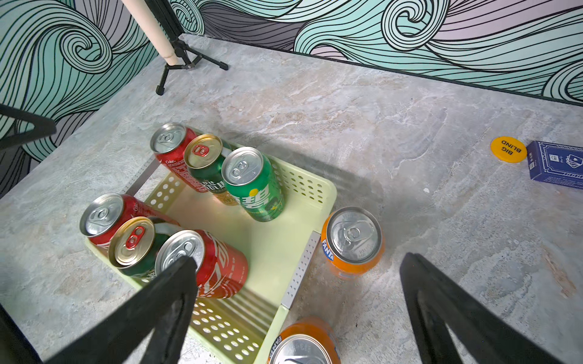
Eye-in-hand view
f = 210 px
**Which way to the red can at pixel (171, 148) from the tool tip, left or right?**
Left.

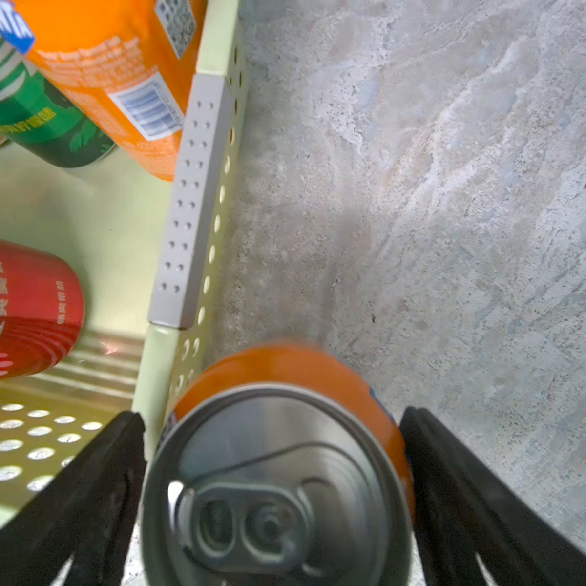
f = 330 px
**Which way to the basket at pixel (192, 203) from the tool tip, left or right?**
Left.

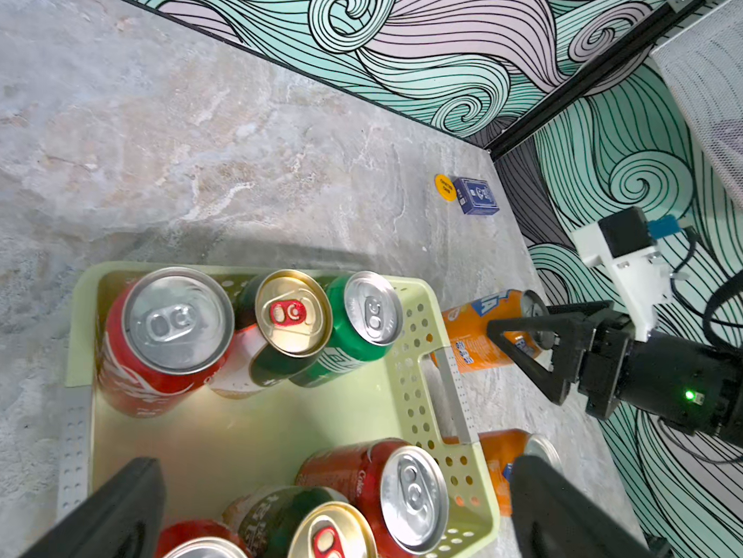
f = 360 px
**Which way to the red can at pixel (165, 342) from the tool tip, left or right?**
Left.

